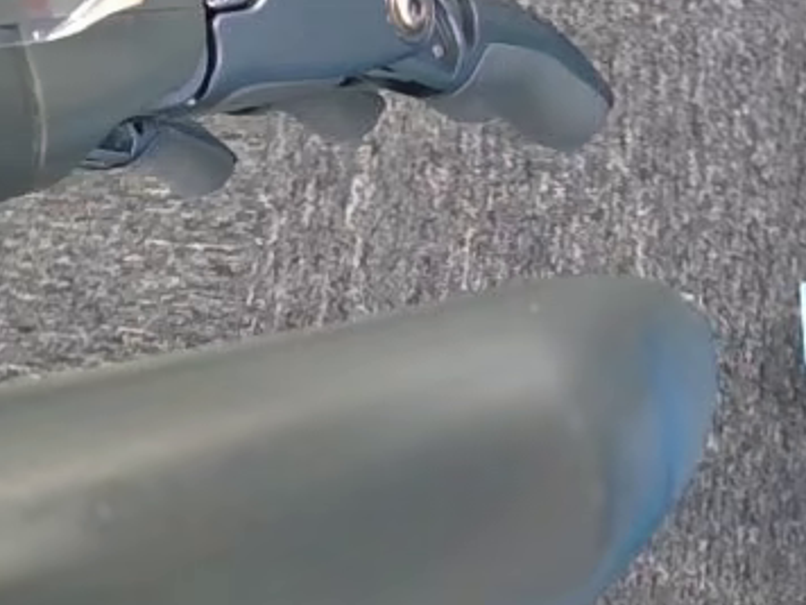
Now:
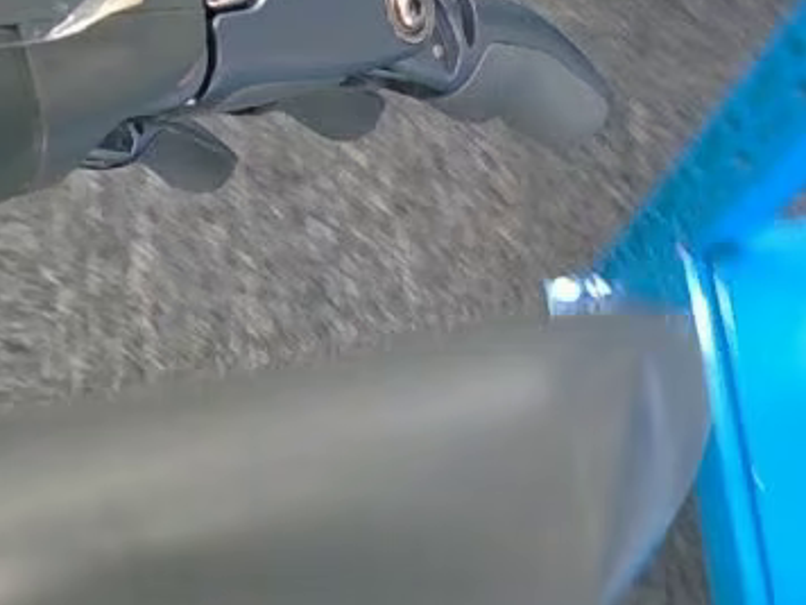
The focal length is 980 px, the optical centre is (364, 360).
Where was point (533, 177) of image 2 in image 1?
[800, 154]
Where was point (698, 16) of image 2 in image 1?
out of view
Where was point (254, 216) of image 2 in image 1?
[482, 163]
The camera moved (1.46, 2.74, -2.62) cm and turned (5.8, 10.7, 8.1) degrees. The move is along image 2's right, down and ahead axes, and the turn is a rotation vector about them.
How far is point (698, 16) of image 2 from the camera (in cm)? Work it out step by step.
Match in image 1: out of view, so can't triangulate
Depth: about 55.3 cm
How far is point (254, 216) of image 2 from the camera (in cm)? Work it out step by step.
Match in image 1: (482, 163)
Lens distortion: small
Without the rotation = (482, 163) rotated by (-5.8, -10.7, -8.1) degrees = (277, 263)
Parallax in y = 263 - 216 = 47 px
Pixels from centre = 263 - 360 = -97 px
Depth = (focal length * move down - pixels from centre * move ahead) / parallax = (980 * 2.74 - (-97) * (-2.62)) / 47 = (2685.2 - 254.14) / 47 = 2431.06 / 47 = 51.7 cm
